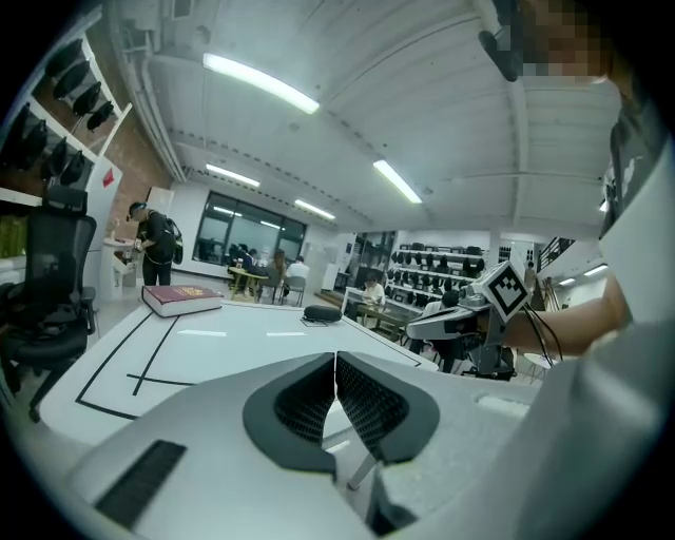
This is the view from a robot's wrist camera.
The point at (265, 254) or the point at (413, 281): which one is farther away from the camera?
point at (265, 254)
For the point at (382, 340) and the point at (342, 412), which is farther from the camera?
point at (382, 340)
Order the point at (462, 240) and the point at (206, 347) by distance to the camera: which is closest?
point at (206, 347)
What distance is the point at (357, 150) from the camera at (metres)? Number only.
1.96
